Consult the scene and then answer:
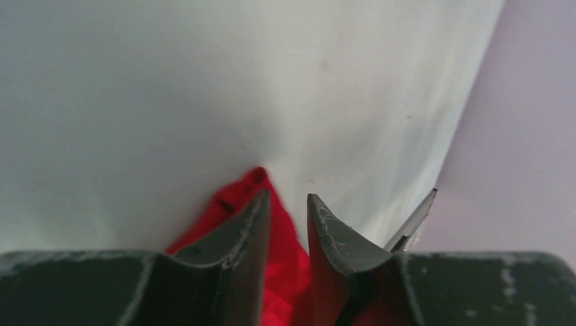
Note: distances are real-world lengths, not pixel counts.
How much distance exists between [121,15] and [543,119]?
28.85 inches

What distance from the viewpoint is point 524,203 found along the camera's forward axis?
63.2 cm

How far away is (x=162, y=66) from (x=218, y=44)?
0.074 ft

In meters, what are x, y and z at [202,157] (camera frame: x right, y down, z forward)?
(-0.035, -0.003, 0.116)

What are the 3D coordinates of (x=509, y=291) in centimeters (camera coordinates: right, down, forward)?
(2.4, 1.4, 3.1)

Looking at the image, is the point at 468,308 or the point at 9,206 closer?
the point at 468,308

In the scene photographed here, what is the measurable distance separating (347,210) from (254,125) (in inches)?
6.77

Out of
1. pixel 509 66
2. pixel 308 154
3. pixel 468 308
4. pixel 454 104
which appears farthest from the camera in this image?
pixel 509 66

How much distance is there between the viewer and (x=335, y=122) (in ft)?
0.63

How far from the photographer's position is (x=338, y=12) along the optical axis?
14.9 centimetres

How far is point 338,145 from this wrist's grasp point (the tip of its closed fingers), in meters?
0.08

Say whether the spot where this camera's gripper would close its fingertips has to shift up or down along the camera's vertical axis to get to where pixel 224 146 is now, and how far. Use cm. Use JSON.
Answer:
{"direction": "up", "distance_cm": 2.5}

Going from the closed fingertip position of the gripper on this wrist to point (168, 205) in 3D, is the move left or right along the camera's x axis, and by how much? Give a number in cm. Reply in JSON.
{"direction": "left", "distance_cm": 4.5}

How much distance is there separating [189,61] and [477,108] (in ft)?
2.30

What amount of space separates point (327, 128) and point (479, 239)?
2.382 feet

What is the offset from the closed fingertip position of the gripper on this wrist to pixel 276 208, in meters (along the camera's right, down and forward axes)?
(-0.005, 0.006, 0.003)

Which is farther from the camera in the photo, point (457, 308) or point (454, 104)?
point (454, 104)

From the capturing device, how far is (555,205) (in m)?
0.60

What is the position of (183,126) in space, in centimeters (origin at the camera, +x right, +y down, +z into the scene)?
(-3.8, -1.3, 10.4)

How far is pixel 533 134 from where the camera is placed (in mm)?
584

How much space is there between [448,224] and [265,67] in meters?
0.79

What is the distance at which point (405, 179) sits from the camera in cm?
42.2

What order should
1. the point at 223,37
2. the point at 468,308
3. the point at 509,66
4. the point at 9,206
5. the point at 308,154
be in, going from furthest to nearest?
the point at 509,66 → the point at 308,154 → the point at 223,37 → the point at 9,206 → the point at 468,308

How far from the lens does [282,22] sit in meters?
0.12

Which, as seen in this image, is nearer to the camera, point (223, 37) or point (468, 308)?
point (468, 308)

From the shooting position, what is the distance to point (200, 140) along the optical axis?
11.2cm

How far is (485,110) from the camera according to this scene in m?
0.62
